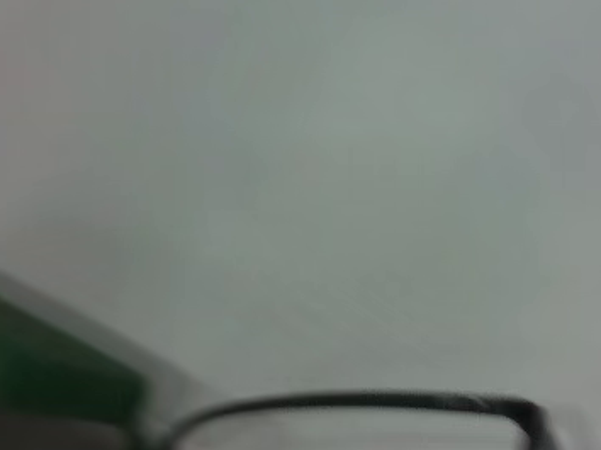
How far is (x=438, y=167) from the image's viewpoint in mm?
384

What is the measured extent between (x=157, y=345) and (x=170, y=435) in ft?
0.125

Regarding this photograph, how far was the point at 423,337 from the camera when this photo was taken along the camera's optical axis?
34.9 centimetres

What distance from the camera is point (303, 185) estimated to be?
0.405 m

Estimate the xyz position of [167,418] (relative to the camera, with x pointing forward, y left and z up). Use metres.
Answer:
(0.372, 0.048, -0.070)

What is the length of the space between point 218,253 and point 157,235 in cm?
3.2

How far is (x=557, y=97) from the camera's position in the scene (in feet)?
1.250

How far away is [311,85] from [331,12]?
4.1 cm

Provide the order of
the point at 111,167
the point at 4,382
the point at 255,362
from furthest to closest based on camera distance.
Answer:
the point at 111,167 → the point at 255,362 → the point at 4,382

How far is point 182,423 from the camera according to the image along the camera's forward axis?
0.369 m

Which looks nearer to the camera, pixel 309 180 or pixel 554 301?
pixel 554 301

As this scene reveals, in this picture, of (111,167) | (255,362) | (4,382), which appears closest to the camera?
(4,382)

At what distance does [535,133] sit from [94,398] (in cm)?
18.3

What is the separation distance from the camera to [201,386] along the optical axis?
0.374 meters

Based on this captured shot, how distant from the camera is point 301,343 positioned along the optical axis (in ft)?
1.202

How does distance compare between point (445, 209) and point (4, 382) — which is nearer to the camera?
point (4, 382)

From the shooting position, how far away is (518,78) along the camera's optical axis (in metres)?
0.393

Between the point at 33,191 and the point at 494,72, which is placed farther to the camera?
the point at 33,191

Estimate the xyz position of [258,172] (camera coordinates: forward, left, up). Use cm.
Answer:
(41.7, 1.7, 2.1)

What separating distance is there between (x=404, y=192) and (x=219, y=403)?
0.338ft

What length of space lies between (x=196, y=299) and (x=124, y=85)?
0.132m

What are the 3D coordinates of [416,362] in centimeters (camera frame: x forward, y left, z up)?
(34.5, -3.9, -4.7)

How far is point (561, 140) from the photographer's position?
37.1cm
